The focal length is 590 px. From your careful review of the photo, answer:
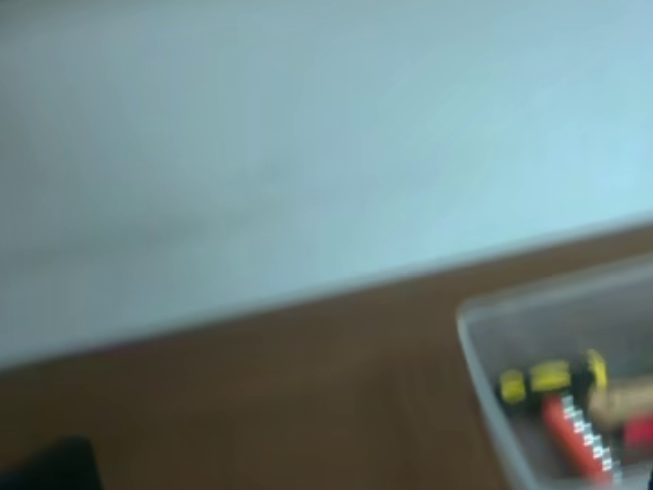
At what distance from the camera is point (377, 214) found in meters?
0.68

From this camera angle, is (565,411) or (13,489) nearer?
(13,489)

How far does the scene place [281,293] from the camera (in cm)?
72.0

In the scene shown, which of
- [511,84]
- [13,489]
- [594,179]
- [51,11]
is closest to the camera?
[13,489]

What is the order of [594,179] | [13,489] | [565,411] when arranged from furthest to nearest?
[594,179]
[565,411]
[13,489]

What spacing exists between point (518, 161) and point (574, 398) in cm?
28.2

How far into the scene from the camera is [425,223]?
684 mm

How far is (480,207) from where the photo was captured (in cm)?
67.6

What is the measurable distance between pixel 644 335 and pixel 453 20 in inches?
13.69

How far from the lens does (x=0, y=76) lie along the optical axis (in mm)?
580

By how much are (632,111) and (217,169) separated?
45.9 centimetres

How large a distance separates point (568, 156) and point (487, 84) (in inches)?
5.34

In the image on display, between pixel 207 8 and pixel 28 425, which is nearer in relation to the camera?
pixel 207 8

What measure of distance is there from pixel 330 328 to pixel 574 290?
11.01 inches

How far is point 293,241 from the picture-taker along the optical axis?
0.69m

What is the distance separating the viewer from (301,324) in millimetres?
676

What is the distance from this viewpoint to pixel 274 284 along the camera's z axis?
71.4 centimetres

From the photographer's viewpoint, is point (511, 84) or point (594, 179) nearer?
point (511, 84)

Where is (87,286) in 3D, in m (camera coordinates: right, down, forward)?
(-0.272, 0.048, 0.700)

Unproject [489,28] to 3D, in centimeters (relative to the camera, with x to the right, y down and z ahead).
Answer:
(16.3, -21.6, 57.6)

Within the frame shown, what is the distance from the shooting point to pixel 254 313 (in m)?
0.71

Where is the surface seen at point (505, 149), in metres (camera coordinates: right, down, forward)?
(0.200, -0.107, 0.641)

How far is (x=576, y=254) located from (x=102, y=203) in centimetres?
53.5
